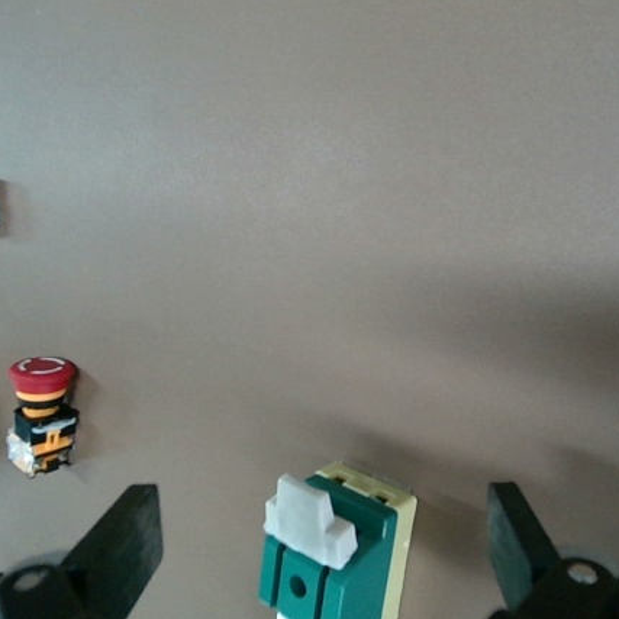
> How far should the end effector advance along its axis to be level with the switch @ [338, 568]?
Approx. 3 cm.
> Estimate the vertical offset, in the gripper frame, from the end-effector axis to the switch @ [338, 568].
Down by 4 cm.
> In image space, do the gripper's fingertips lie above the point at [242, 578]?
Yes.
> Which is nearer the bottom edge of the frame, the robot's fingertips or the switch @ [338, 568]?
The switch @ [338, 568].
